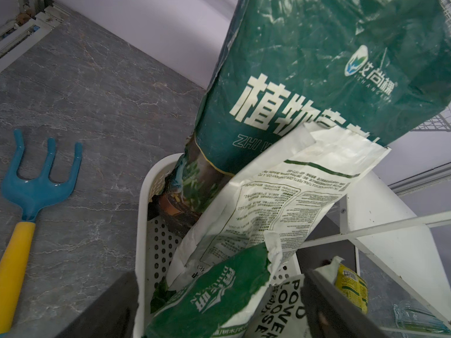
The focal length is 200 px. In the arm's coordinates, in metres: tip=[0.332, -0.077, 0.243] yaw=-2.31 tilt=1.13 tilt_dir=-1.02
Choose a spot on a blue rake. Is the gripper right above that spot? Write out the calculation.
Blue rake: pixel (27, 191)
Where the gripper would land: (129, 298)
Error right in the image ≈ -0.149 m
Error up in the image ≈ 0.104 m
Image right, in the arm's axes = (cos(yaw), sin(yaw)) = (cos(-2.31), sin(-2.31)) = (-0.674, -0.739)
Image up, in the arm's axes = (-sin(yaw), cos(yaw)) = (0.739, -0.674)
Move = error right × image right + error up × image up = -0.149 × (-0.674, -0.739) + 0.104 × (0.739, -0.674) = (0.177, 0.040) m
Goal = tip + move = (0.332, -0.077) + (0.177, 0.040) = (0.509, -0.037) m
Length of the move = √(0.177² + 0.040²) = 0.181 m
Lined up (within 0.02 m)? 0.181 ≥ 0.02, so no
